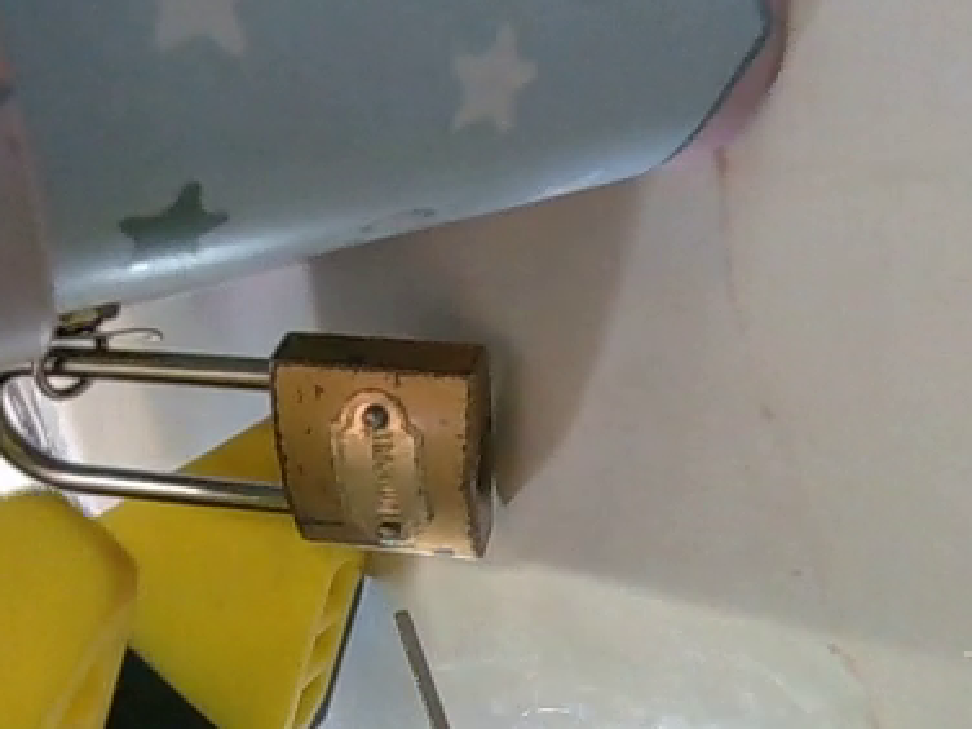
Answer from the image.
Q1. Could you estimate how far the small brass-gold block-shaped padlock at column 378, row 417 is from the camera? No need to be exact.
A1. Approx. 0.13m

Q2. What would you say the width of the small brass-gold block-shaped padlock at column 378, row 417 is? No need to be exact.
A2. Approx. 0.03m

